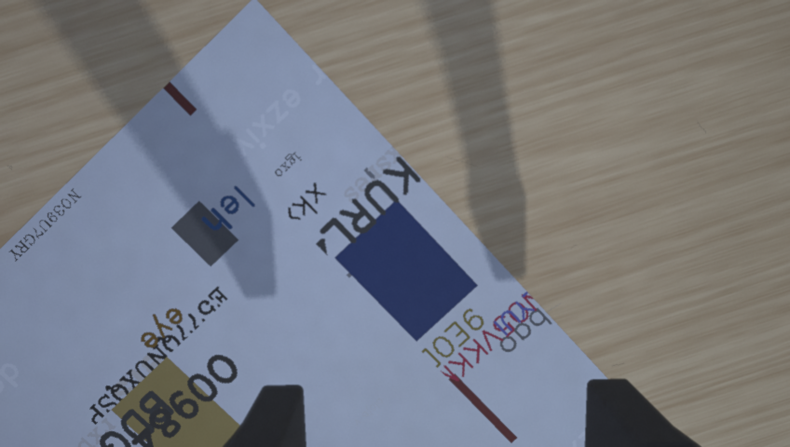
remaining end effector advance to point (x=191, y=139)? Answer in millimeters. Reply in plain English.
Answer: The gripper's remaining advance to be level with point (x=191, y=139) is 41 mm.
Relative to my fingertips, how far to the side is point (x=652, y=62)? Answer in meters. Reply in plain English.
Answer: Compared with the fingertips, point (x=652, y=62) sits off to the side by 0.067 m right.
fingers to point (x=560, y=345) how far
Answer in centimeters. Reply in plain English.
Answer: The gap between the jaw tips and point (x=560, y=345) is about 6.1 cm.
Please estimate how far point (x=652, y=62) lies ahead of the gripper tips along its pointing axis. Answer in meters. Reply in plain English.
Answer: Only counting the approach direction, point (x=652, y=62) is forward of the fingertip plane by 0.048 m.
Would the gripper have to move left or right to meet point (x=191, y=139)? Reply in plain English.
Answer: Relative to the end effector, point (x=191, y=139) falls on the left.
